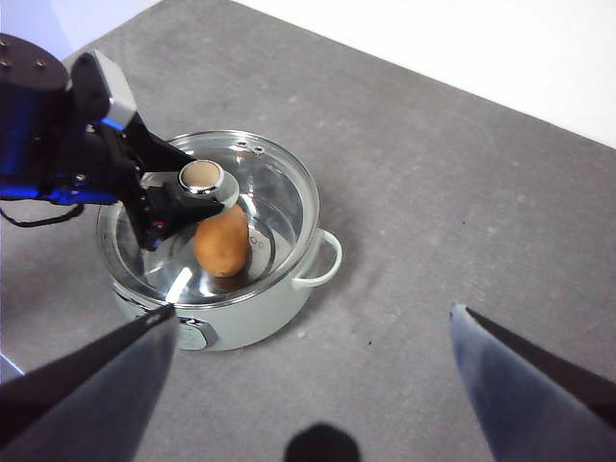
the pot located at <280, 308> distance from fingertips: 35 cm
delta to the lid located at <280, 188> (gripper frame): 4 cm to the left, 7 cm down, 39 cm forward
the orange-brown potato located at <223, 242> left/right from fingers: 10 cm to the left
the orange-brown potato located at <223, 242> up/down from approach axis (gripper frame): 12 cm down
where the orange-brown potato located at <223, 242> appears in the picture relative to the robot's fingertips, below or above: above
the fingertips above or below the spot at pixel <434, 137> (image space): below
